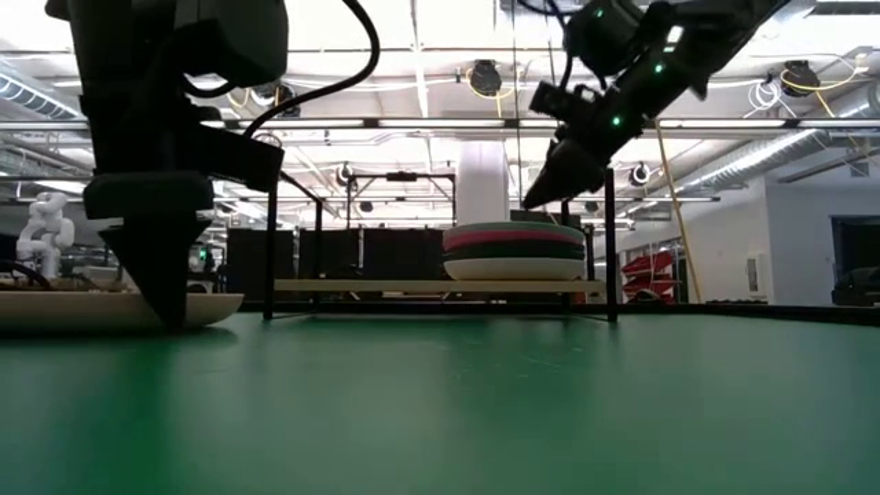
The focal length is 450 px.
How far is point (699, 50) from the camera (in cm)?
43.3
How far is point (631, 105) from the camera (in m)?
0.456
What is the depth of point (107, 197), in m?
0.210
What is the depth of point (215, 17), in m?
0.229
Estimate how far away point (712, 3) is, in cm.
40.9
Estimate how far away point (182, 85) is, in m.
0.289
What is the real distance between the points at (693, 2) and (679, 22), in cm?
1.9
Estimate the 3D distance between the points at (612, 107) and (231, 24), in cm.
36.1
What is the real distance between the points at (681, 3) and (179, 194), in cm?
45.1
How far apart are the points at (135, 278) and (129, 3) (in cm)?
16.2
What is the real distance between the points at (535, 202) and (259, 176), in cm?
31.4
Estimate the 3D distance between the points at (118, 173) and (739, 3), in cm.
50.3
